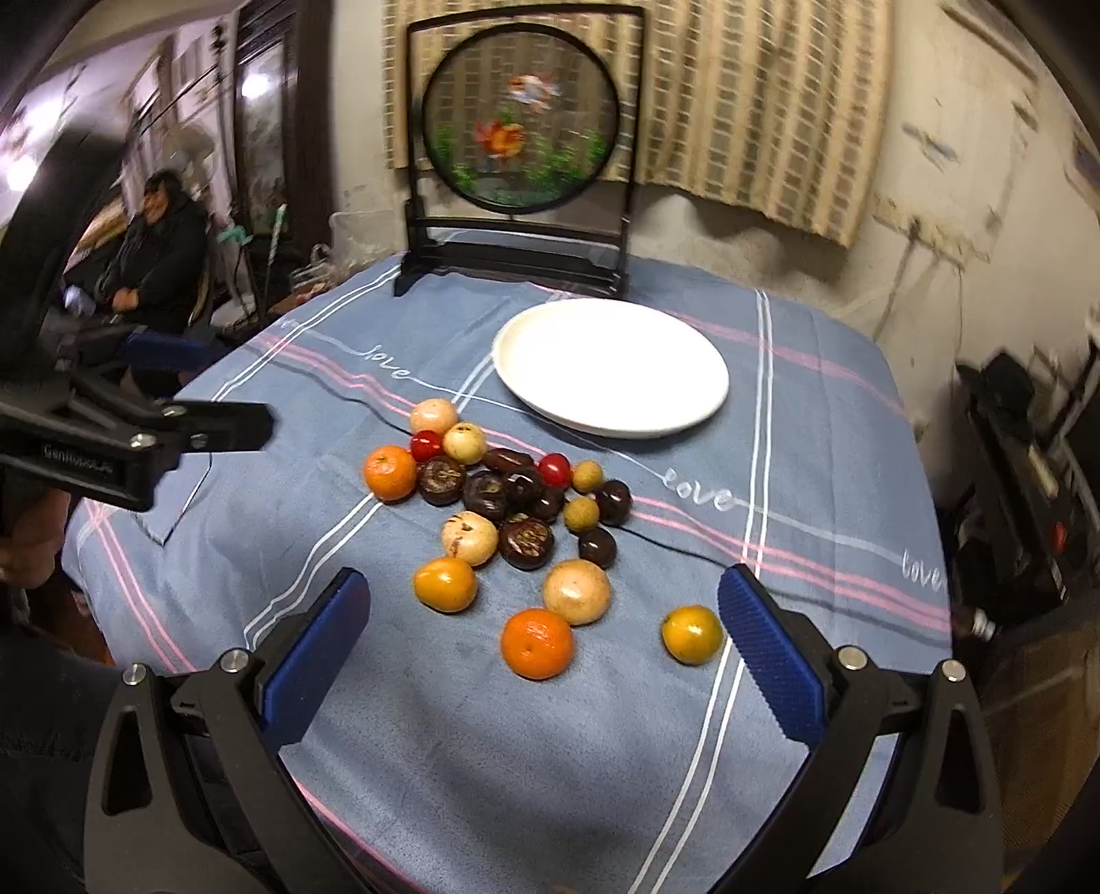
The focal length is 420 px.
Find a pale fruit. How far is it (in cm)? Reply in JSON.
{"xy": [576, 590], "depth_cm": 26.1}
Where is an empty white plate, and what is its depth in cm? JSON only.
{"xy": [612, 365], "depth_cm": 47.7}
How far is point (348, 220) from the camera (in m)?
1.069
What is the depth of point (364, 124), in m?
1.125
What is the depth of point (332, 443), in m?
0.379
